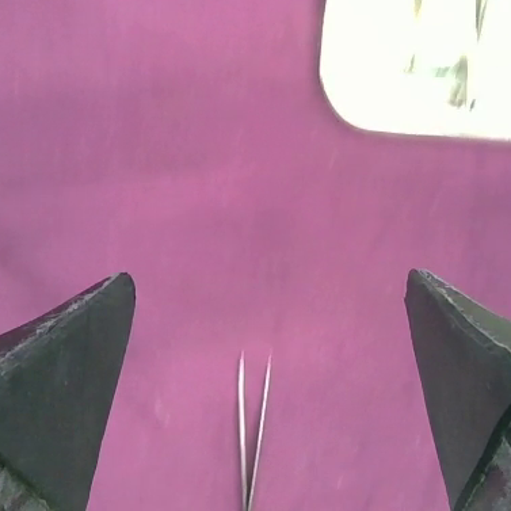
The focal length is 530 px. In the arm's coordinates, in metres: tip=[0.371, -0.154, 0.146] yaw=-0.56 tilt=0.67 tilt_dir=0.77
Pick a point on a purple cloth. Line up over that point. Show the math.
Purple cloth: at (94, 103)
Going straight down, the gripper lands at: (233, 189)
Error right in the picture ≈ -0.066 m
Error up in the picture ≈ 0.043 m
Picture right, in the arm's axes = (cos(yaw), sin(yaw)) = (cos(-0.56), sin(-0.56)) = (0.847, -0.531)
Picture up, in the arm's axes = (-sin(yaw), cos(yaw)) = (0.531, 0.847)
Move = error right × picture right + error up × picture up = -0.066 × (0.847, -0.531) + 0.043 × (0.531, 0.847) = (-0.033, 0.071) m
Goal = tip + move = (0.371, -0.154) + (-0.033, 0.071) = (0.338, -0.083) m
Distance to move = √((-0.033)² + 0.071²) = 0.078 m
Already lined up (within 0.02 m)? 0.078 ≥ 0.02, so no
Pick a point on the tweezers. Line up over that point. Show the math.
Tweezers: at (247, 476)
Going straight down, the gripper lands at: (233, 189)
Error right in the picture ≈ 0.006 m
Error up in the picture ≈ -0.173 m
Picture right, in the arm's axes = (cos(yaw), sin(yaw)) = (cos(-0.56), sin(-0.56)) = (0.847, -0.531)
Picture up, in the arm's axes = (-sin(yaw), cos(yaw)) = (0.531, 0.847)
Move = error right × picture right + error up × picture up = 0.006 × (0.847, -0.531) + (-0.173) × (0.531, 0.847) = (-0.087, -0.150) m
Goal = tip + move = (0.371, -0.154) + (-0.087, -0.150) = (0.284, -0.304) m
Distance to move = √((-0.087)² + (-0.150)²) = 0.173 m
Already lined up (within 0.02 m)? 0.173 ≥ 0.02, so no
